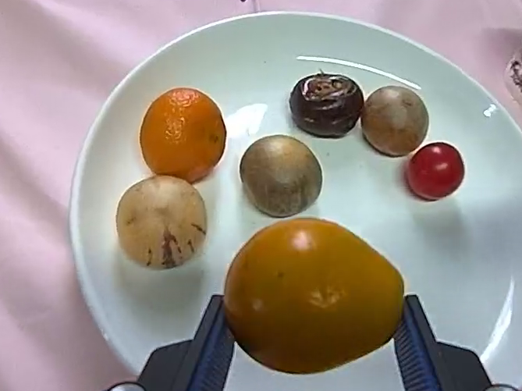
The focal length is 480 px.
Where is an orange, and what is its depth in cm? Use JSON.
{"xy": [312, 293], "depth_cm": 9.9}
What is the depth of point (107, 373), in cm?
18.8
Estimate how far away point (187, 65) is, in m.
0.261
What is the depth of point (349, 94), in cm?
27.0
